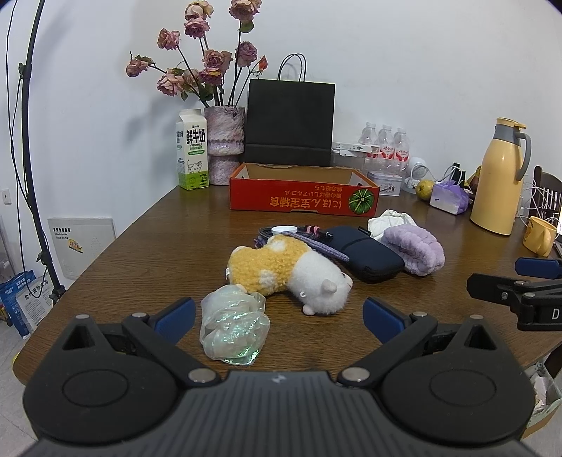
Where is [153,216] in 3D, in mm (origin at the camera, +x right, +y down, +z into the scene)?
(-272, -39, 520)

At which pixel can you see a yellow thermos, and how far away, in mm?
(498, 179), 489 mm

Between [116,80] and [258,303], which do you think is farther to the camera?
[116,80]

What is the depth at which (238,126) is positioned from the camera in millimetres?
710

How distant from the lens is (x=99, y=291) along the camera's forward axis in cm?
27.1

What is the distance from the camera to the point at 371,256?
0.339 metres

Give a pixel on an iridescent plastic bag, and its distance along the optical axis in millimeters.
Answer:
(234, 327), 196 millimeters

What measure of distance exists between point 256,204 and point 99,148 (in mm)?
737

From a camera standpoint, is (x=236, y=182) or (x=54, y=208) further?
(x=54, y=208)

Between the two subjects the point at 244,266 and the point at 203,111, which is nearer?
the point at 244,266

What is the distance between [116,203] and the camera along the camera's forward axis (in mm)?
889

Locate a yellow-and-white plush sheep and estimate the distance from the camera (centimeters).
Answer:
(288,274), 28.1 centimeters

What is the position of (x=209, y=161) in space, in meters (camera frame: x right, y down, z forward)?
(-0.213, -0.221, 0.760)

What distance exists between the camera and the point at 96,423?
3.3cm

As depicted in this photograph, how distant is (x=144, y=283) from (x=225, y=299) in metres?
0.156

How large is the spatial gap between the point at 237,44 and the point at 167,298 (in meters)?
0.815

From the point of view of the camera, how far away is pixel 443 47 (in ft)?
2.223

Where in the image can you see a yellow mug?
[539, 235]

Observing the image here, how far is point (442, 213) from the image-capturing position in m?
0.647

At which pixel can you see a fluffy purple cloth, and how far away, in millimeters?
[415,249], 329 millimeters

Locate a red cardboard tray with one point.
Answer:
(303, 196)

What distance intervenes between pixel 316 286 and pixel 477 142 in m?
1.095

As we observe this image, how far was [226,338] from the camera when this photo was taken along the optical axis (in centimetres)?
19.5
